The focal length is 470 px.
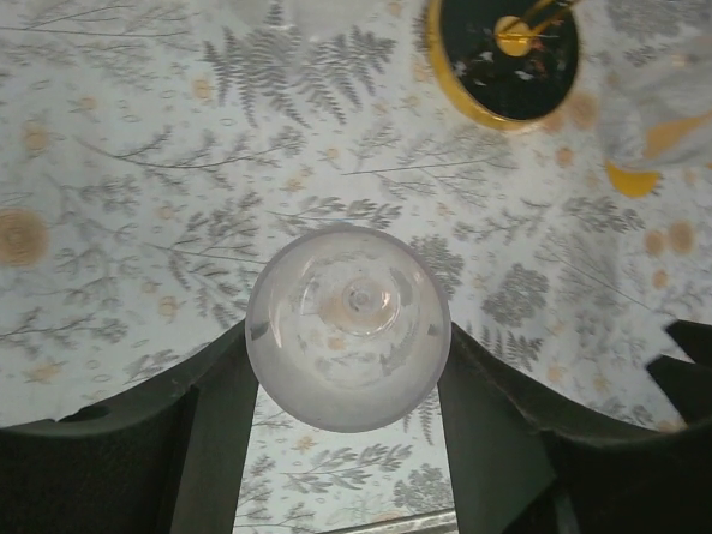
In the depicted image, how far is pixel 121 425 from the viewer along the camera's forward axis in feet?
0.219

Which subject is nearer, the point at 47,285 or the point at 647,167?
the point at 47,285

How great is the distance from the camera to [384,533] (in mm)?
384

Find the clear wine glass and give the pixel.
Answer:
[348, 327]

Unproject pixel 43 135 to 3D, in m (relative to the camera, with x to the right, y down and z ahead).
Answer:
(-0.210, -0.089, 0.312)

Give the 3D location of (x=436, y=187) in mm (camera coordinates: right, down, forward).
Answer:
(70, -69, 406)

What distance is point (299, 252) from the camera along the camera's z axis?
0.431 feet

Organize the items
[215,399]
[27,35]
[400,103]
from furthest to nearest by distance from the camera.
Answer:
[400,103], [27,35], [215,399]

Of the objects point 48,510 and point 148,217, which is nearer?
point 48,510

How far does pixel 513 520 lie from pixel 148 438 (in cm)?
6.0

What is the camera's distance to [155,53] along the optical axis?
1.101 feet

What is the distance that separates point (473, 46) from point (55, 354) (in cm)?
40.1

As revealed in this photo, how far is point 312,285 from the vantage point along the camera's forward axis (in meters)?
0.135

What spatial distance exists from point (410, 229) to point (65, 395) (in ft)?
0.930

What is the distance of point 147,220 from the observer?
0.331m

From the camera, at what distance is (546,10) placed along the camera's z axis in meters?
0.423

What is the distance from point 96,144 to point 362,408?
29.4 centimetres

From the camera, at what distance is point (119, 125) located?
1.073 feet
